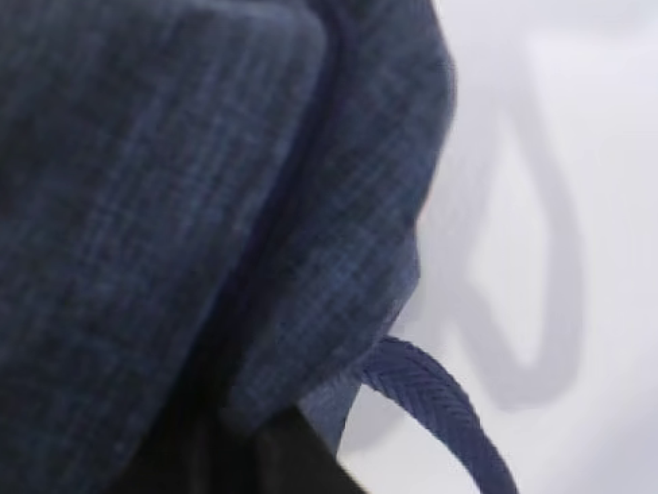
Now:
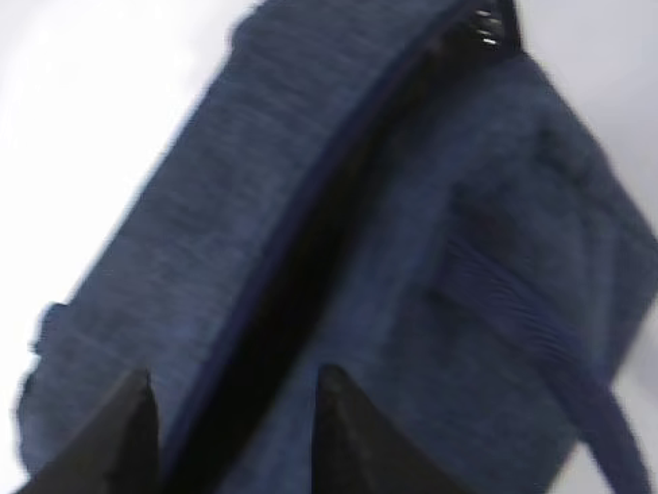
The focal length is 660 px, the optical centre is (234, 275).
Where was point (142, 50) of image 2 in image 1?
out of view
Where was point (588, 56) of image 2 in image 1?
out of view
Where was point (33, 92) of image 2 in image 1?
out of view
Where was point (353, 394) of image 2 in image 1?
on the gripper
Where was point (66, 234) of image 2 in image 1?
out of view
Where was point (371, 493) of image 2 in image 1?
on the gripper
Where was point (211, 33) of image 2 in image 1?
out of view
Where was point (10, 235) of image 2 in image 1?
out of view
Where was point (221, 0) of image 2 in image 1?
out of view
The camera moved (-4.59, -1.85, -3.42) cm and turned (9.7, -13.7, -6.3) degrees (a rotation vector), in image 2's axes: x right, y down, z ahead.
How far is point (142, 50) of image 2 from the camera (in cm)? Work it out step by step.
Same point in image 1: out of view, so can't triangulate
Estimated depth ≈ 47.5 cm
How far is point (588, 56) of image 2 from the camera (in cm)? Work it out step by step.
Same point in image 1: out of view, so can't triangulate
Estimated depth ≈ 32.7 cm
